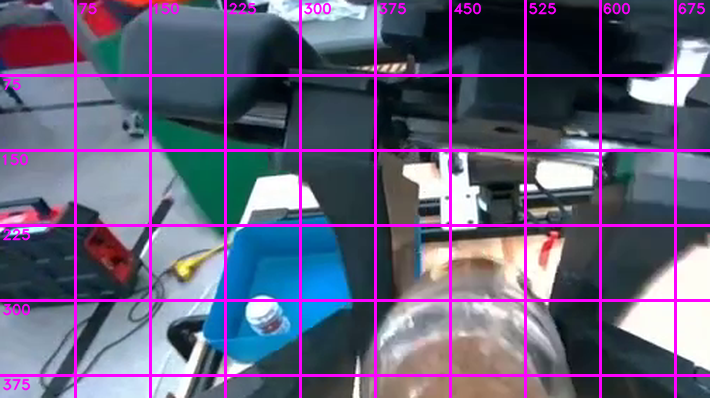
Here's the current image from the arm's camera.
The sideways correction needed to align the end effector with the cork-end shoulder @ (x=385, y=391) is 1.6 cm to the left.
